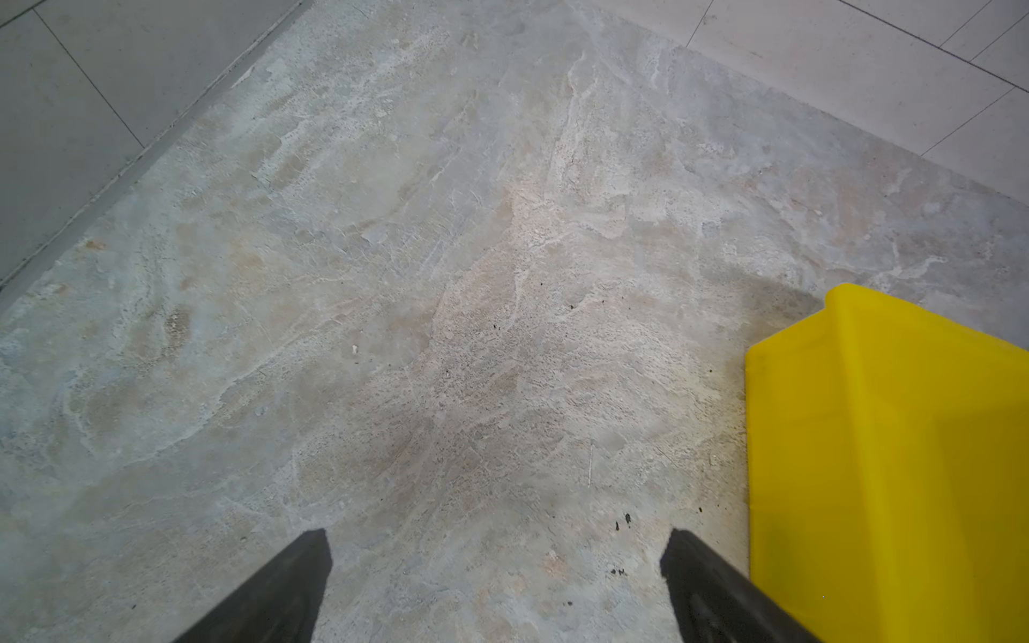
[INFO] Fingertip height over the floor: 102 millimeters
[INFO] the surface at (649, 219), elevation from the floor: 0 millimeters
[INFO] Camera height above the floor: 207 millimeters
